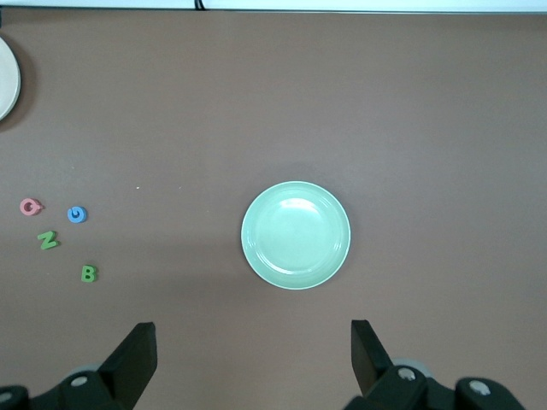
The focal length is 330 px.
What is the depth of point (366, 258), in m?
0.618
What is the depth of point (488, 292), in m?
0.611
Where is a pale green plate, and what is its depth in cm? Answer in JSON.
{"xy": [295, 230], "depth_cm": 61.7}
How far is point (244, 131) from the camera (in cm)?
62.1
